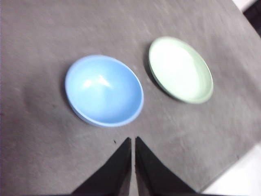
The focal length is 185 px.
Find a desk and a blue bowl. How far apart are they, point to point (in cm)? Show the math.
Desk: pixel (37, 36), depth ≈ 36.5 cm
Blue bowl: pixel (105, 91), depth ≈ 36.5 cm
Gap in the image plane ≈ 17.0 cm
Depth gap = 36.5 - 36.5 = 0.0 cm
Total distance = √(gap in the image plane² + depth gap²) = √(17.0² + 0.0²) = 17.0 cm
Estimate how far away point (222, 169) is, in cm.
42.0
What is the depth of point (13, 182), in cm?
24.8
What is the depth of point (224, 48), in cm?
68.2
